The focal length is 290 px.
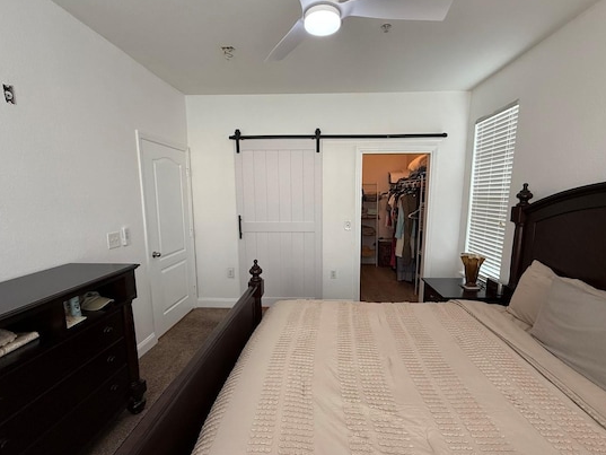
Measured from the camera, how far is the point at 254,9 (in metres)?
1.83

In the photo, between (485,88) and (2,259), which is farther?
(485,88)

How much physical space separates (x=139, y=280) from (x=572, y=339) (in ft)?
9.80

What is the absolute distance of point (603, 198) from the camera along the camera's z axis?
1.42 m

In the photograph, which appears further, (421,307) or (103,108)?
(103,108)

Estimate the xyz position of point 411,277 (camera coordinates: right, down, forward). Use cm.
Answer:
(173, 80, 445)

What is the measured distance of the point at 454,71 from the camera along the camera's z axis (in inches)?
103

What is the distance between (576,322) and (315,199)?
2.58 metres

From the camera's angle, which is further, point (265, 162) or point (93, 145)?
point (265, 162)

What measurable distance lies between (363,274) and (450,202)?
215 centimetres

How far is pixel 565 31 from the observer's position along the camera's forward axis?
181 cm

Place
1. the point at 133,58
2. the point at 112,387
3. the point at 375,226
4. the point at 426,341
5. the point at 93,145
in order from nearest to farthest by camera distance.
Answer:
the point at 426,341, the point at 112,387, the point at 93,145, the point at 133,58, the point at 375,226

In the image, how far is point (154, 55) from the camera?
8.10 feet

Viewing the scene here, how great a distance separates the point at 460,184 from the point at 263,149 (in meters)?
2.31

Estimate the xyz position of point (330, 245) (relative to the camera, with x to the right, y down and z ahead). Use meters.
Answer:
(0.34, 0.23, 3.49)

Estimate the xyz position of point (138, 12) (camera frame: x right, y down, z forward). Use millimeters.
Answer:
(-1013, -1323, 1898)

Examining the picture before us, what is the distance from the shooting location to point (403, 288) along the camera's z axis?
4.24 m

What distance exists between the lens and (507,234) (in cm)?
235

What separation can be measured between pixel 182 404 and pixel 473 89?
3.69 meters

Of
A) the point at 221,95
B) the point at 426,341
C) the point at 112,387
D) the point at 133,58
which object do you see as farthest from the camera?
the point at 221,95

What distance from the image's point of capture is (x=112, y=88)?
231cm

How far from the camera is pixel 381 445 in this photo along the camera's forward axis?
0.82 metres

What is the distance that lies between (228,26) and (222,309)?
9.54 feet
